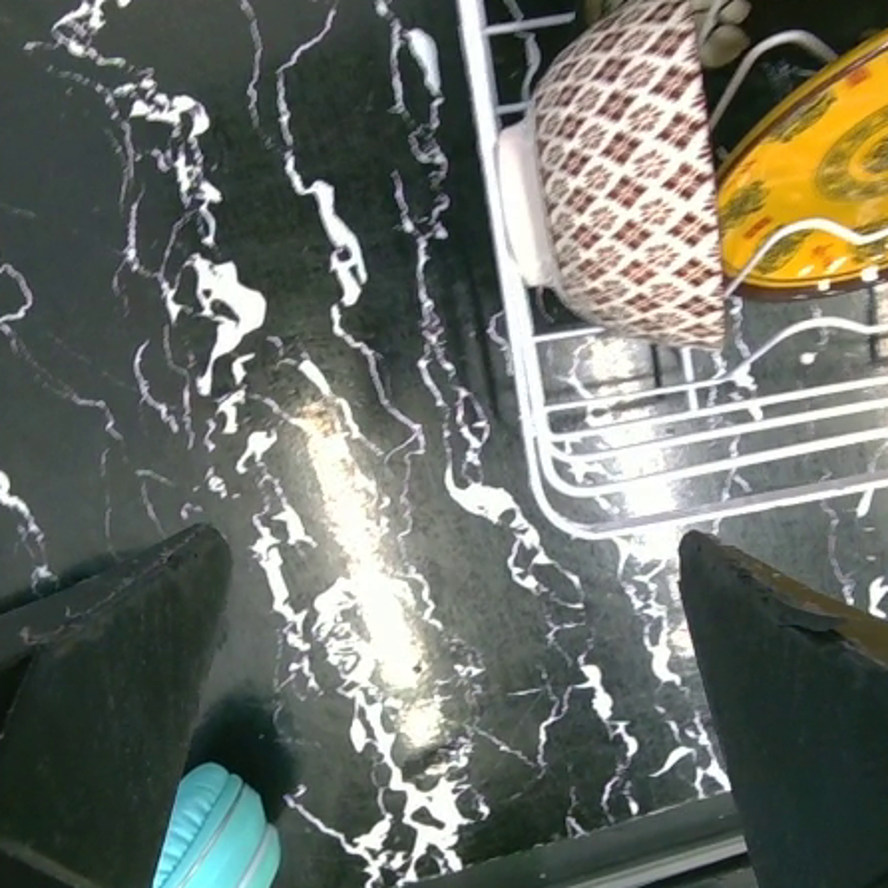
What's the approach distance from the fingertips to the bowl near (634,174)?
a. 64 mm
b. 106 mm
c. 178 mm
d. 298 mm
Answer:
b
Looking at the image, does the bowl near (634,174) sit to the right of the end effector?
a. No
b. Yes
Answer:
b
